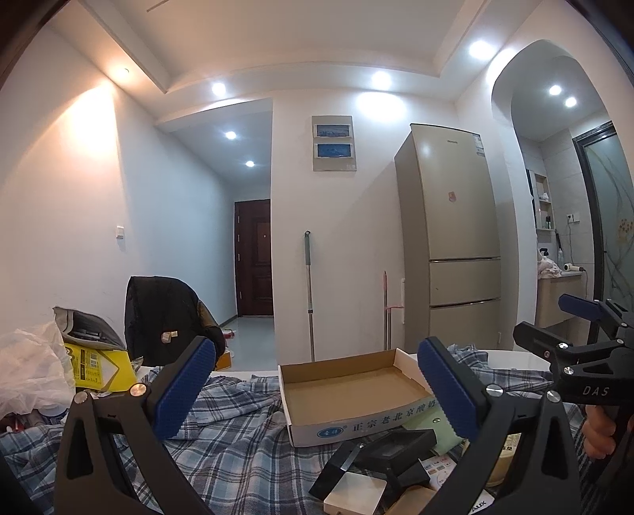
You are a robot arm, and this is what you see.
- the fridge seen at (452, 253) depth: 119 cm
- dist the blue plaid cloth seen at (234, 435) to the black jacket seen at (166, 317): 121 cm
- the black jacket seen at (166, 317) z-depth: 120 cm
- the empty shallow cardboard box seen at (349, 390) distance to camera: 38 cm
